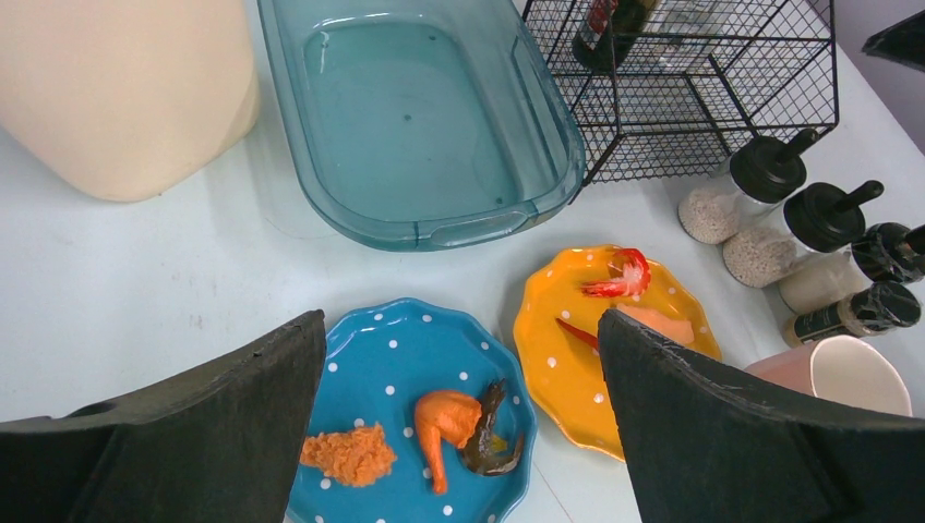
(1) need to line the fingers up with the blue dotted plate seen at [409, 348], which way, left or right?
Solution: Left
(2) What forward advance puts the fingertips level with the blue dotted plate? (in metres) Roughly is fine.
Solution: 0.11 m
